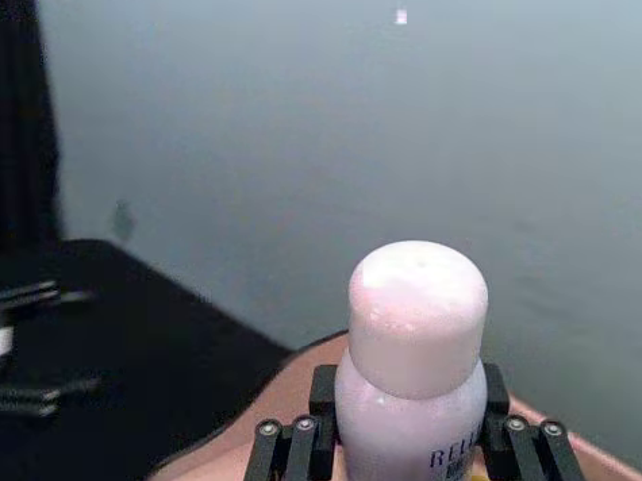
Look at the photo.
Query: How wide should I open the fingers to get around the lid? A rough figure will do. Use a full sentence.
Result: A grasp on the lid requires a jaw opening of about 3 centimetres.
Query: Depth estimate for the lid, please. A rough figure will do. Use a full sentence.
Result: The lid is at a depth of 12 centimetres.
